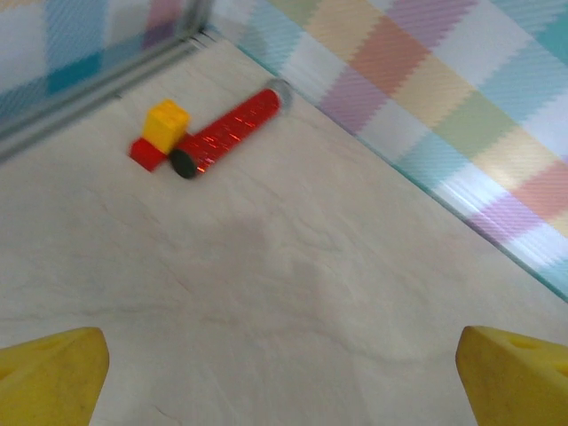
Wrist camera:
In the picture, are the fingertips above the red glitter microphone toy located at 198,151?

no

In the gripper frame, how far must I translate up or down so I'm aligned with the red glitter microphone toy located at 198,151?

31 mm down

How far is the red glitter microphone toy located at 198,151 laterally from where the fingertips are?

86 mm to the left

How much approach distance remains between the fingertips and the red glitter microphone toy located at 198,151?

298 mm

